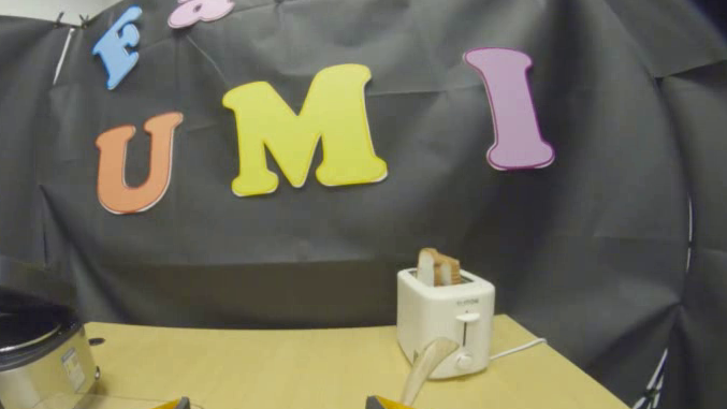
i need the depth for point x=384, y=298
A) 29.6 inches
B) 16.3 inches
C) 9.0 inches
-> A
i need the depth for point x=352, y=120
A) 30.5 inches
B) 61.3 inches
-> A
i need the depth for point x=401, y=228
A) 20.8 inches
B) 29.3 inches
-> B
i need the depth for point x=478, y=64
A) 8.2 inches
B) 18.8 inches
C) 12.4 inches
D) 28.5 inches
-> D
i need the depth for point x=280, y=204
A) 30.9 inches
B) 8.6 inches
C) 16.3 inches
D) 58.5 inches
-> A
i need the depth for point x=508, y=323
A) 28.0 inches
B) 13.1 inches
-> A
